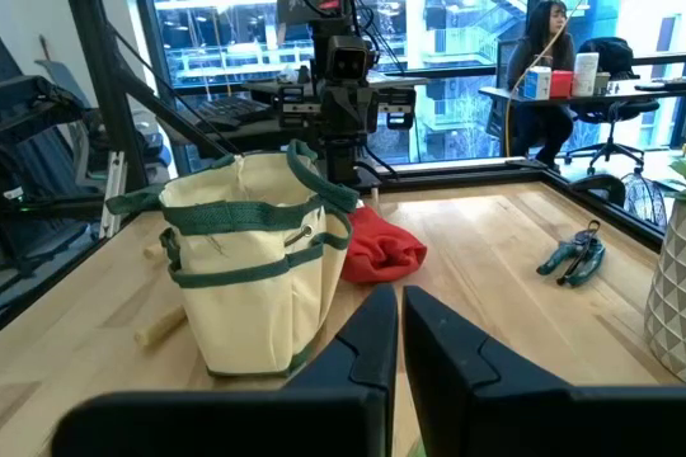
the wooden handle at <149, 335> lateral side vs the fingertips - left
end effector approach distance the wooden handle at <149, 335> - 0.22m
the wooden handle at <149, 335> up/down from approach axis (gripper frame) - 0.16m down
